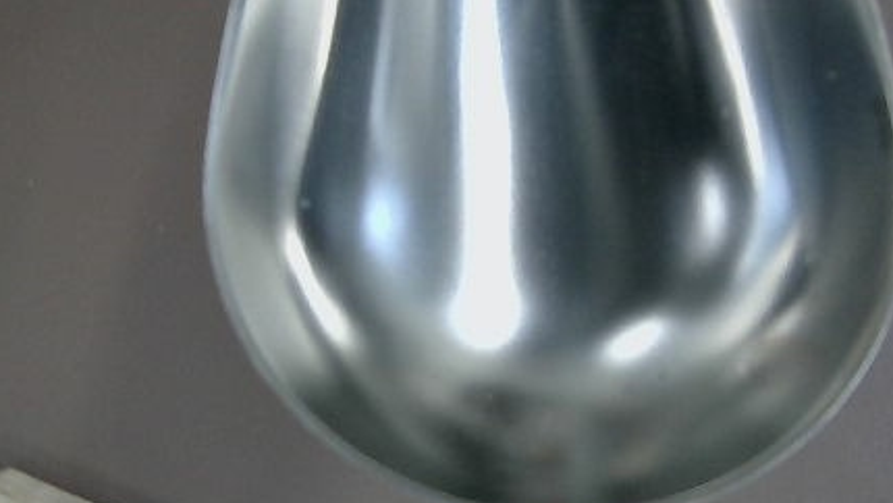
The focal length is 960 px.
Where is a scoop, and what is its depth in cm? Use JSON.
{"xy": [555, 169], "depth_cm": 12.8}
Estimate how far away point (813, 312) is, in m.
0.129
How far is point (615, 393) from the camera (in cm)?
12.1
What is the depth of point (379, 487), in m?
0.370
